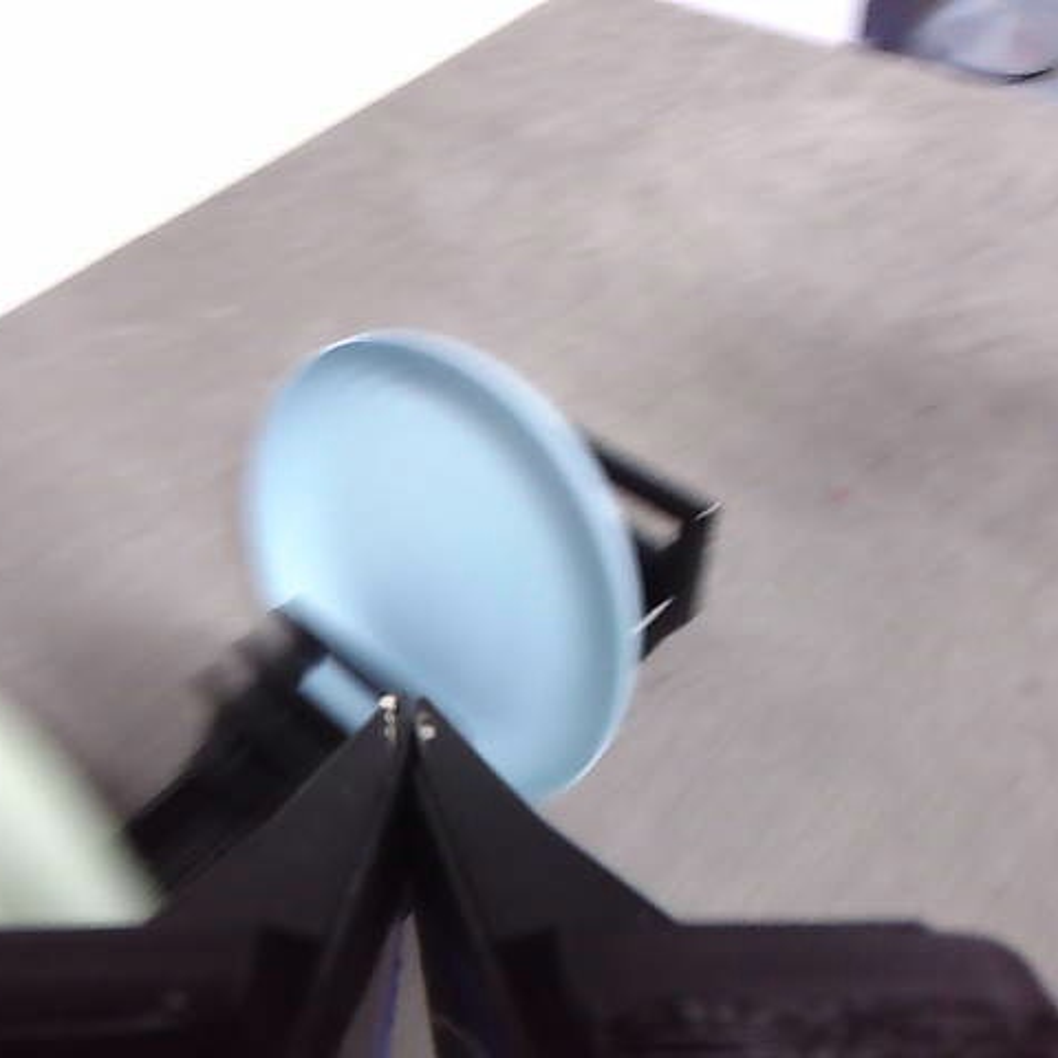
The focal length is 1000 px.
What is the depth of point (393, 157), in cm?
82.8
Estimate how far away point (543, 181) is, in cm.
78.1
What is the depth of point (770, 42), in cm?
89.0
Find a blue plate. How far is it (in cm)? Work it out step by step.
Position in the image: (437, 527)
Endpoints: (273, 401), (634, 670)
Apparent span = sqrt((634 - 273)**2 + (670 - 401)**2) = 450 px
True span ~ 19.3 cm
Distance from the camera = focal length * true span / apparent span = 1000 * 19.3 / 450 = 42.9 cm
